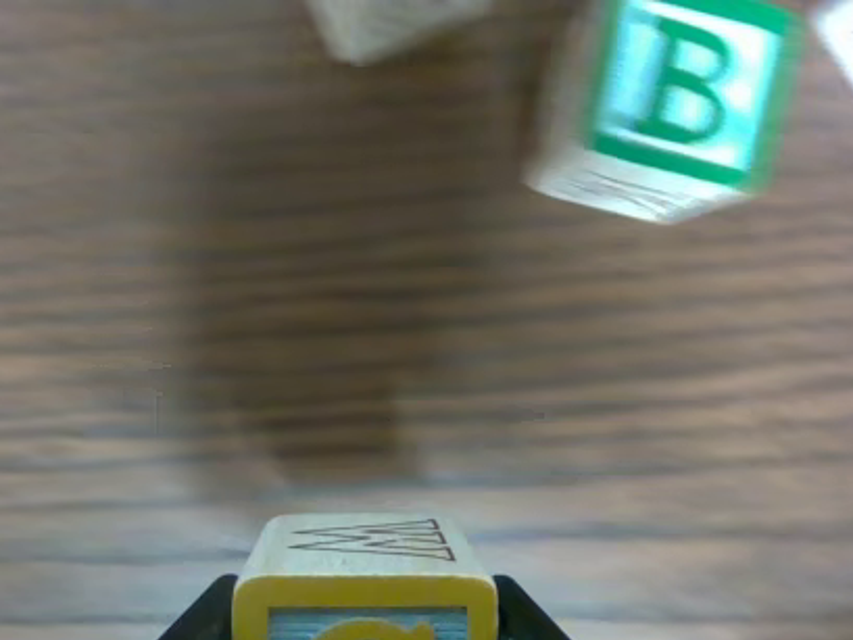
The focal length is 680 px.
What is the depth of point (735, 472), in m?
0.142
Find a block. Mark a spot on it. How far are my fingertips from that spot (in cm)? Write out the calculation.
Where the fingertips would meet: at (348, 616), depth ≈ 9.5 cm
Block: at (366, 597), depth ≈ 7.6 cm
Ahead = object depth − fingertip depth = 7.6 − 9.5 = -1.9 cm
Right of the fingertips ≈ 0.2 cm
Down from the fingertips ≈ -0.9 cm
Distance = √(ahead² + right² + down²) = √((-1.9)² + 0.2² + (-0.9)²) = 2.1 cm
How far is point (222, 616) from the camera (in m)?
0.079
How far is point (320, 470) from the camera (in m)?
0.140
